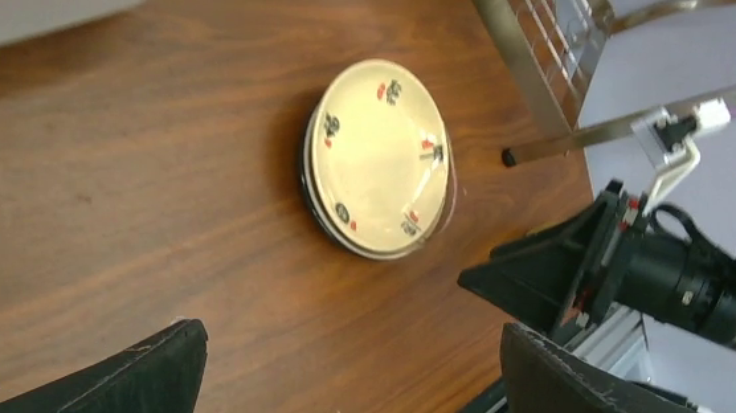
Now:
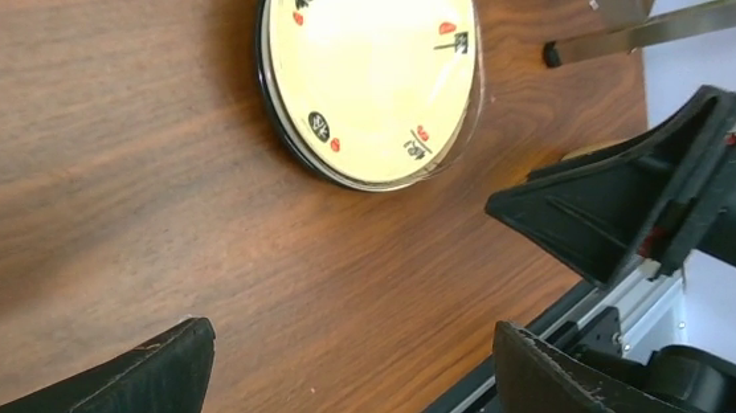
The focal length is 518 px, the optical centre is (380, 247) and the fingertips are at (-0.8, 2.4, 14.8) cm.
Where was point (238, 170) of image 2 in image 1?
[287, 244]
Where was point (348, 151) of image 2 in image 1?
[362, 230]
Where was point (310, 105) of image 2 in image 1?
[336, 199]
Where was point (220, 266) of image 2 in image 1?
[274, 312]
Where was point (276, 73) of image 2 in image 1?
[315, 177]
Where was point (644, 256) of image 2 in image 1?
[580, 310]
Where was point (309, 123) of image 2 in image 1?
[335, 210]
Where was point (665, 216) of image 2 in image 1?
[586, 282]
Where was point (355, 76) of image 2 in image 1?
[365, 178]
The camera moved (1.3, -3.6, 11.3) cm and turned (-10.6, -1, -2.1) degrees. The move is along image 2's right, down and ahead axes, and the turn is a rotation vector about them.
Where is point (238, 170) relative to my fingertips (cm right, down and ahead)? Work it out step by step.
Match in image 1: (287, 244)
Lens distortion: small
With the camera's turn undone = (287, 244) rotated by (10.6, 1, 2.1) degrees = (297, 144)
Parallax in x = 297 - 238 = 59 px
Pixels from centre = 297 - 380 = -83 px
Depth = (focal length · move right - pixels from centre · move ahead) / parallax = (518 · 1.3 - (-83) · 11.3) / 59 = (673.4 - (-937.9)) / 59 = 1611.3 / 59 = 27.3 cm
Right of the camera = (x - centre x) · depth / focal length = (238 - 380) · 27.3 / 518 = -7.5 cm
Down from the camera = (y - centre y) · depth / focal length = (170 - 247) · 27.3 / 518 = -4.1 cm
Offset = (right, down, depth) - fingertips = (-7.5, -4.1, 27.3) - (-0.8, 2.4, 14.8) = (-6.7, -6.5, 12.5) cm
Between the fingers? no
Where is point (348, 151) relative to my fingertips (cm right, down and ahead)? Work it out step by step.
Match in image 1: (362, 230)
Lens distortion: small
With the camera's turn undone = (362, 230) rotated by (10.6, 1, 2.1) degrees = (373, 132)
Parallax in x = 373 - 348 = 25 px
Pixels from centre = 373 - 380 = -7 px
Depth = (focal length · move right - pixels from centre · move ahead) / parallax = (518 · 1.3 - (-7) · 11.3) / 25 = (673.4 - (-79.1)) / 25 = 752.5 / 25 = 30.1 cm
Right of the camera = (x - centre x) · depth / focal length = (348 - 380) · 30.1 / 518 = -1.9 cm
Down from the camera = (y - centre y) · depth / focal length = (151 - 247) · 30.1 / 518 = -5.6 cm
Offset = (right, down, depth) - fingertips = (-1.9, -5.6, 30.1) - (-0.8, 2.4, 14.8) = (-1.1, -8.0, 15.3) cm
Between the fingers? no
